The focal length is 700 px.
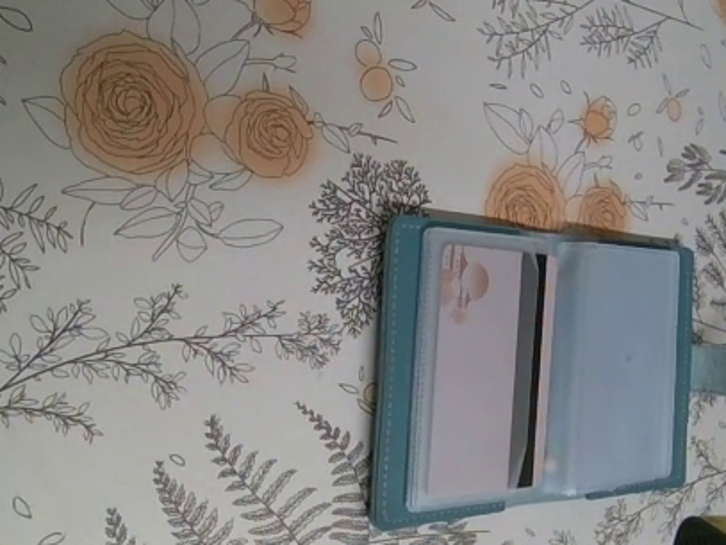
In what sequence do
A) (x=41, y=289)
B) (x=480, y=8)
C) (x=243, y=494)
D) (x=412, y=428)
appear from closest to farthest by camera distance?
(x=41, y=289), (x=243, y=494), (x=412, y=428), (x=480, y=8)

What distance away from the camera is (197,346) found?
20.0 centimetres

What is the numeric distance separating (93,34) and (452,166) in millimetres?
124

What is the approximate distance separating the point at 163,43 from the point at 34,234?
0.064 m

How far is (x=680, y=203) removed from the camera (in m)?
0.313

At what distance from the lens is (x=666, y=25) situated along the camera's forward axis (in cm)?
30.7

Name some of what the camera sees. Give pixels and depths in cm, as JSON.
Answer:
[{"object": "pale whitish-lilac credit card", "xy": [473, 378], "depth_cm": 24.3}]

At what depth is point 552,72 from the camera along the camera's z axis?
0.893ft

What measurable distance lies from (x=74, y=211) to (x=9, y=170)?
0.019 meters

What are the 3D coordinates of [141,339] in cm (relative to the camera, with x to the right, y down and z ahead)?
(-6.2, 1.9, 19.1)

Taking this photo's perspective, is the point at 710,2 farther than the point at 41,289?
Yes

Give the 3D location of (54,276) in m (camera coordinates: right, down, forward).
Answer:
(-0.082, 0.001, 0.179)

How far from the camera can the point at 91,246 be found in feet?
0.605

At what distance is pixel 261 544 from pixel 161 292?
0.084m

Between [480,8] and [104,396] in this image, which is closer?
[104,396]

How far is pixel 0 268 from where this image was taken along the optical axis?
6.79 inches

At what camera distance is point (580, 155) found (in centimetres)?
28.1

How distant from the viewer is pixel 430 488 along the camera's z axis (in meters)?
0.234
